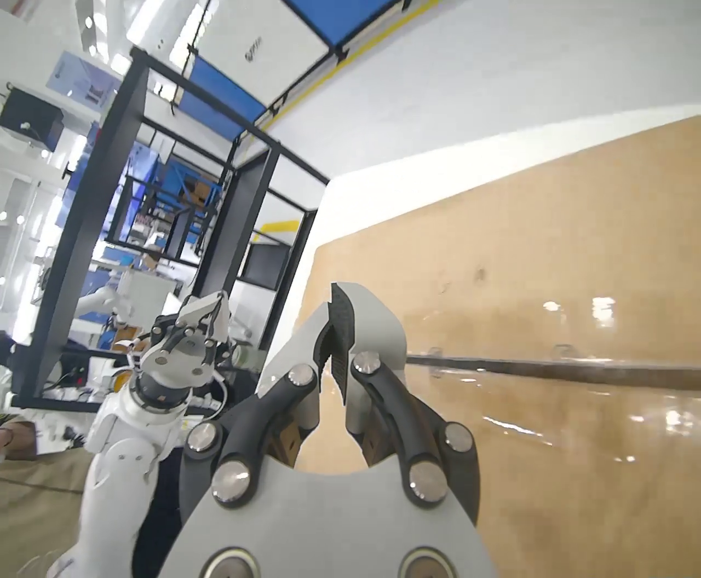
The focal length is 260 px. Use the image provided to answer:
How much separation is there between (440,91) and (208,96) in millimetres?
1330

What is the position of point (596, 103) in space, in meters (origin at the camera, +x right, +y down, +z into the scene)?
(0.913, -0.655, 0.827)

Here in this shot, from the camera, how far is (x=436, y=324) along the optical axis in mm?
173

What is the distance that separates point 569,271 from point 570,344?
3.6 centimetres

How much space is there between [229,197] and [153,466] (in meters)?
0.841

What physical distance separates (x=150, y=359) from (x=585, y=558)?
355 millimetres

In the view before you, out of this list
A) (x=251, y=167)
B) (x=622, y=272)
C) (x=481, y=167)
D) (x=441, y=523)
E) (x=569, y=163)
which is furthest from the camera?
(x=251, y=167)

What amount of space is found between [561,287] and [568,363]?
3.8 cm

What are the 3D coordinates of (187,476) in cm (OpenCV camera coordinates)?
(-3.6, 4.4, 6.2)

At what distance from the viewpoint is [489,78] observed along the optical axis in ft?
3.881

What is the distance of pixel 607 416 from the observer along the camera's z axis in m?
0.104

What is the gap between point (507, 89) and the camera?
1.101 m

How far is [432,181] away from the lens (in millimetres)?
422

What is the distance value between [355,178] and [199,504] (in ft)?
2.007

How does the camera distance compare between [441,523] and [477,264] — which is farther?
[477,264]

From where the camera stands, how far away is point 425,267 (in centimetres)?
19.2

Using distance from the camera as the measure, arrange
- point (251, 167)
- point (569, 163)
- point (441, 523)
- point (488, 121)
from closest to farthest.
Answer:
point (441, 523) < point (569, 163) < point (251, 167) < point (488, 121)

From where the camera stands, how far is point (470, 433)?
0.068 m

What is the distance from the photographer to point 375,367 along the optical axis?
0.264ft

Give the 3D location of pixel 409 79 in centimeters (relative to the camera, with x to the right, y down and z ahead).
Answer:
(44.9, -133.5, 162.3)

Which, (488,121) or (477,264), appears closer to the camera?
(477,264)

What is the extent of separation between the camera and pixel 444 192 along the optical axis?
0.398m
